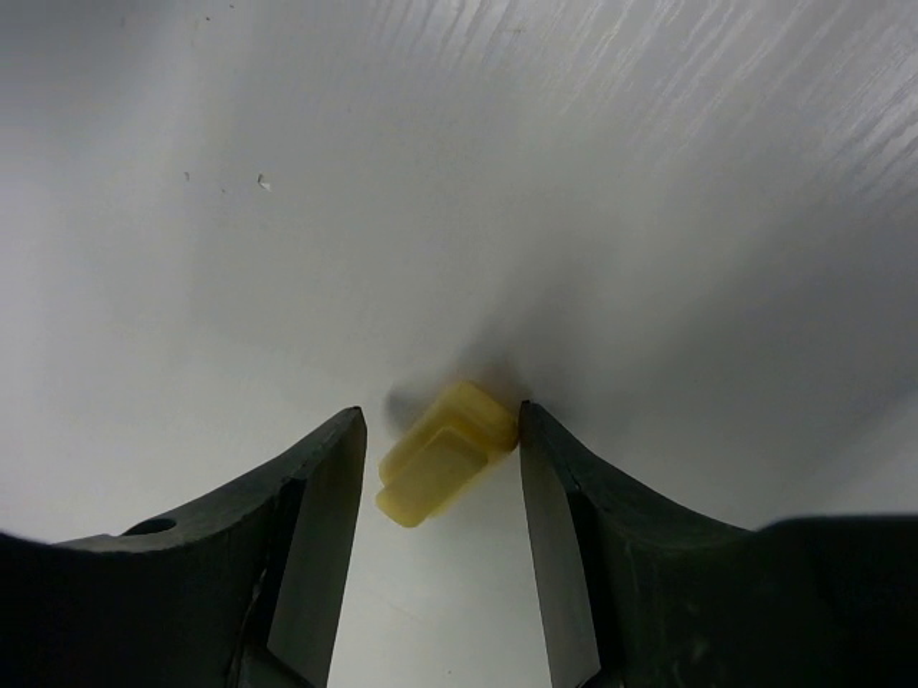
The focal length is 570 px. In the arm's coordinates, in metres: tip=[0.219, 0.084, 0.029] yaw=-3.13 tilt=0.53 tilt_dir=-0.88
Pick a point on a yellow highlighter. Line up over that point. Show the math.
Yellow highlighter: at (466, 430)
Where the gripper would land: (442, 421)
Offset right in the picture ≈ 0.008 m
Offset up in the picture ≈ 0.001 m
Picture right, in the arm's axes = (cos(yaw), sin(yaw)) = (cos(-3.13), sin(-3.13)) = (-1.000, -0.012)
Picture up, in the arm's axes = (-sin(yaw), cos(yaw)) = (0.012, -1.000)
Move = offset right × picture right + offset up × picture up = 0.008 × (-1.000, -0.012) + 0.001 × (0.012, -1.000) = (-0.008, -0.001) m
Goal = tip + move = (0.219, 0.084) + (-0.008, -0.001) = (0.211, 0.083) m
Length of the move = √((-0.008)² + (-0.001)²) = 0.008 m
Lined up already (within 0.02 m)? 0.008 < 0.02, so yes
